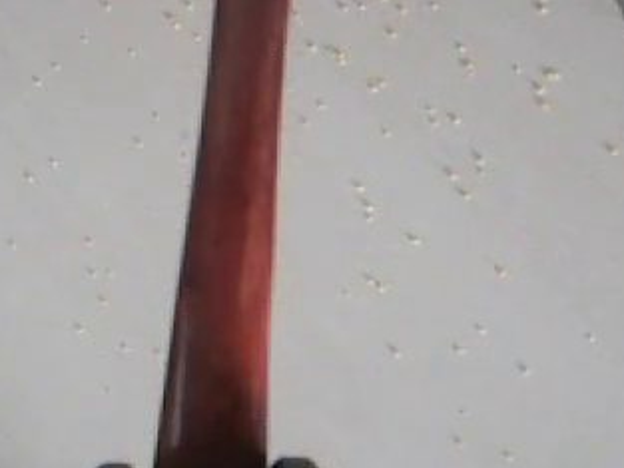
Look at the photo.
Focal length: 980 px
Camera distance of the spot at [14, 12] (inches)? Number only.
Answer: 11.5
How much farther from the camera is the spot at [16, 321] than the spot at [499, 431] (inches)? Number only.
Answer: 1.7
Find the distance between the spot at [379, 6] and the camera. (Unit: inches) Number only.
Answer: 10.2
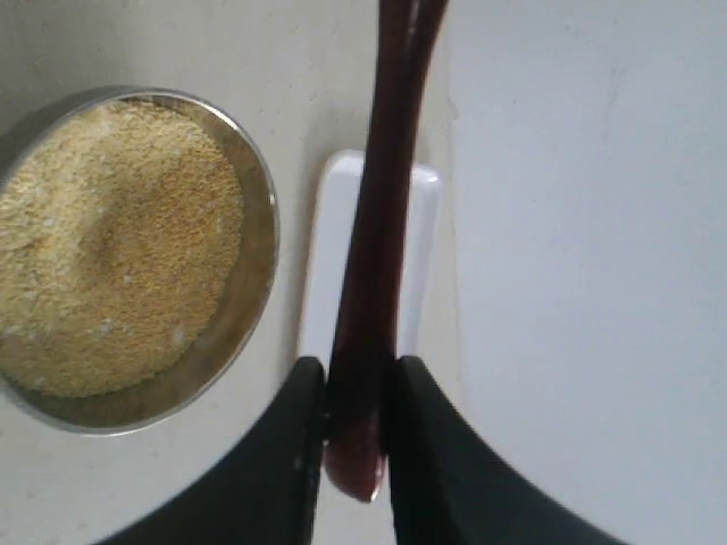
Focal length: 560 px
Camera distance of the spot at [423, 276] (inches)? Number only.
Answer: 22.3
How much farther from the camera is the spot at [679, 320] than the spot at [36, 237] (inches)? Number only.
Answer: 12.6
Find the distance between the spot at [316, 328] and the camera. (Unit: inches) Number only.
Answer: 17.1
